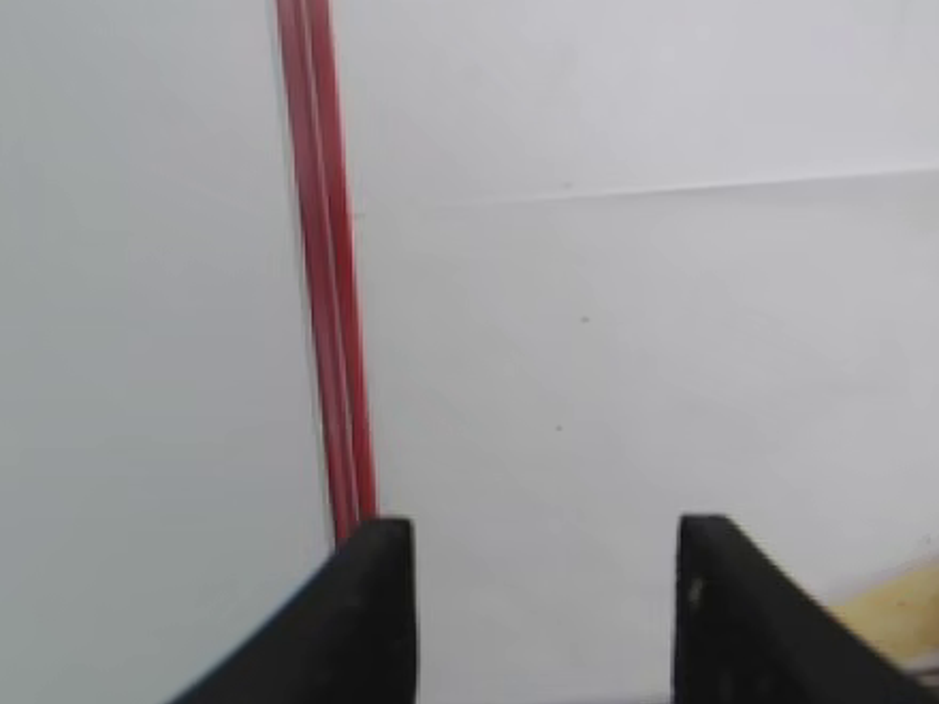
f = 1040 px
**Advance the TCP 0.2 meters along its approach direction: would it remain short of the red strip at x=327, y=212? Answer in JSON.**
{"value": false}

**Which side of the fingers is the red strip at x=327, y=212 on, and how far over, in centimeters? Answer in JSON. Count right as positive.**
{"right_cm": -4.6}

